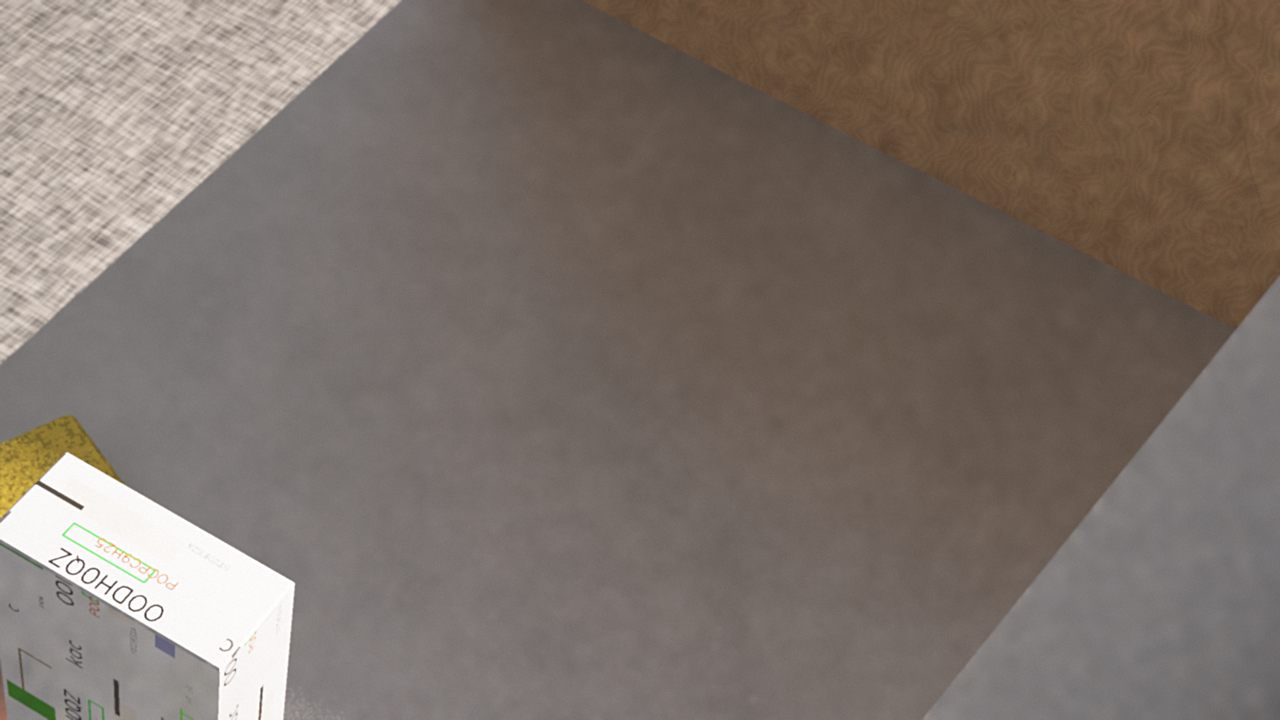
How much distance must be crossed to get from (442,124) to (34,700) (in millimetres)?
438

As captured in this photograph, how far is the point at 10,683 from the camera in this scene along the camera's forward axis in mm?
669

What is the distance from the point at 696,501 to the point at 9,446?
11.70 inches

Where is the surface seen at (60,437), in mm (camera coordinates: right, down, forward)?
(-240, 32, 820)

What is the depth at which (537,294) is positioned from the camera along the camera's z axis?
3.141ft

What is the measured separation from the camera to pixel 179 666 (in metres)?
0.60

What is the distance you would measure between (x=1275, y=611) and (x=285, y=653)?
1.388ft

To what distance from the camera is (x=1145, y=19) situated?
941 millimetres

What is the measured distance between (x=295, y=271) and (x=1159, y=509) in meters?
0.70

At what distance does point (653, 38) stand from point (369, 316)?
266 millimetres

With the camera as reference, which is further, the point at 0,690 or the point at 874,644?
the point at 874,644

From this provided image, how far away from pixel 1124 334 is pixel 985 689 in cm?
68.8

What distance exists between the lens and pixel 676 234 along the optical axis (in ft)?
3.28

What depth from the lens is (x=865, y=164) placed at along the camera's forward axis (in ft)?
3.48

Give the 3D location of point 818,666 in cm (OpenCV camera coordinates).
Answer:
(7.7, 13.1, 84.8)

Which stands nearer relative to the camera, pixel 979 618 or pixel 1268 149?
pixel 979 618

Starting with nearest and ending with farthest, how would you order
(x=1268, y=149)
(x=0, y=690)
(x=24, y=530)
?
1. (x=24, y=530)
2. (x=0, y=690)
3. (x=1268, y=149)

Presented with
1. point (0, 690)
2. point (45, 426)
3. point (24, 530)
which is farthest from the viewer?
point (45, 426)

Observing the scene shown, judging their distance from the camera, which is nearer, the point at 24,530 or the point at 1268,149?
the point at 24,530

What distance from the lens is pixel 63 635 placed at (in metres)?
0.62

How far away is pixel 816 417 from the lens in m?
0.94

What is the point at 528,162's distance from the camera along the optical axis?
101.5 centimetres

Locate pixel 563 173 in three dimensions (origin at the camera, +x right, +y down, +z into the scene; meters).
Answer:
(-0.039, -0.096, 1.015)
